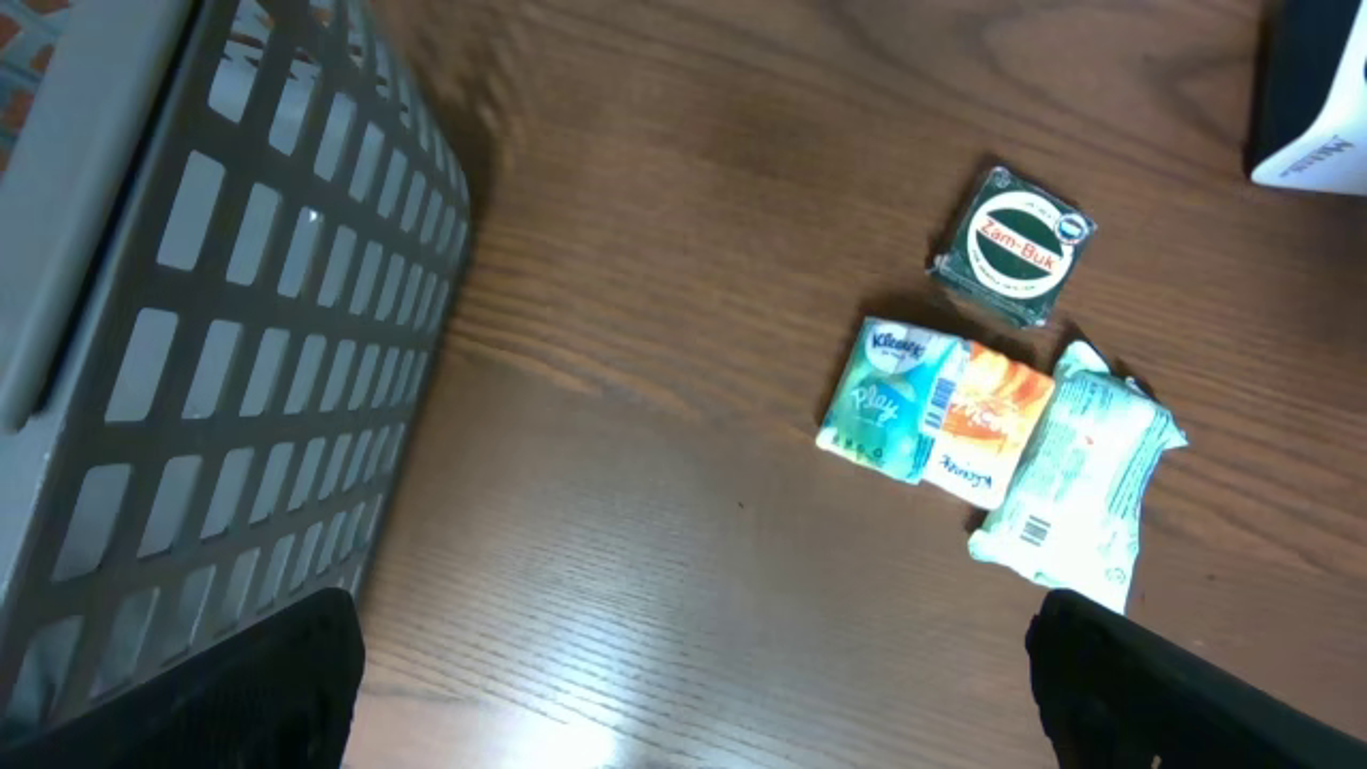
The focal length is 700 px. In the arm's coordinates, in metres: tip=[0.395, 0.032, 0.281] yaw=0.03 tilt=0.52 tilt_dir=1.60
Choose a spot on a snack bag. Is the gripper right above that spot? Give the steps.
Snack bag: at (1004, 391)
Going straight down, the gripper lands at: (686, 481)
Error right in the picture ~ 0.161 m
Error up in the picture ~ 0.047 m
Picture right, in the arm's axes = (cos(yaw), sin(yaw)) = (cos(0.03), sin(0.03)) = (1.000, 0.030)
Picture up, in the arm's axes = (-sin(yaw), cos(yaw)) = (-0.030, 1.000)
Move = error right * picture right + error up * picture up = 0.161 * (1.000, 0.030) + 0.047 * (-0.030, 1.000) = (0.160, 0.052) m
Target = tip + move = (0.395, 0.032) + (0.160, 0.052) = (0.555, 0.084) m
Distance to move = sqrt(0.160**2 + 0.052**2) = 0.168 m
Lined up (within 0.02 m)? 0.168 >= 0.02, so no
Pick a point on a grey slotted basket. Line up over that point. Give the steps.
Grey slotted basket: at (201, 458)
Going straight down, the gripper lands at: (686, 481)
Error right in the picture ~ -0.132 m
Error up in the picture ~ 0.019 m
Picture right, in the arm's axes = (cos(yaw), sin(yaw)) = (cos(0.03), sin(0.03)) = (1.000, 0.030)
Picture up, in the arm's axes = (-sin(yaw), cos(yaw)) = (-0.030, 1.000)
Move = error right * picture right + error up * picture up = -0.132 * (1.000, 0.030) + 0.019 * (-0.030, 1.000) = (-0.133, 0.015) m
Target = tip + move = (0.395, 0.032) + (-0.133, 0.015) = (0.262, 0.047) m
Distance to move = sqrt((-0.133)**2 + 0.015**2) = 0.134 m
Lined up already (within 0.02 m)? 0.134 >= 0.02, so no
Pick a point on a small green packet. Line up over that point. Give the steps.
Small green packet: at (1022, 233)
Going straight down, the gripper lands at: (686, 481)
Error right in the picture ~ 0.173 m
Error up in the picture ~ 0.130 m
Picture right, in the arm's axes = (cos(yaw), sin(yaw)) = (cos(0.03), sin(0.03)) = (1.000, 0.030)
Picture up, in the arm's axes = (-sin(yaw), cos(yaw)) = (-0.030, 1.000)
Move = error right * picture right + error up * picture up = 0.173 * (1.000, 0.030) + 0.130 * (-0.030, 1.000) = (0.169, 0.135) m
Target = tip + move = (0.395, 0.032) + (0.169, 0.135) = (0.564, 0.167) m
Distance to move = sqrt(0.169**2 + 0.135**2) = 0.216 m
Lined up already (within 0.02 m)? 0.216 >= 0.02, so no
